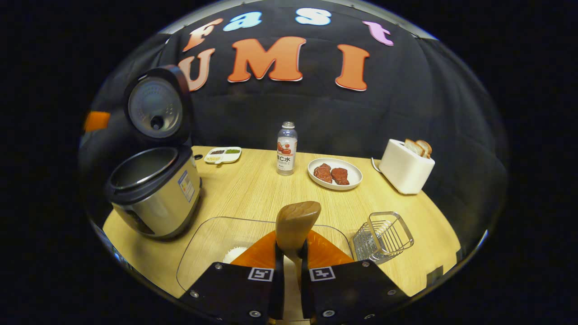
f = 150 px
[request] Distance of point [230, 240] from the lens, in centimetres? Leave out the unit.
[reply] 24.1
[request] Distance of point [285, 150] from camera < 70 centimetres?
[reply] yes
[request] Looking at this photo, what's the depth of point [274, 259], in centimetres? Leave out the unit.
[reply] 8.3
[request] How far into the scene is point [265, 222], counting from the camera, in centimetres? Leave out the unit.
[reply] 30.1
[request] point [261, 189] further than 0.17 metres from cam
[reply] yes
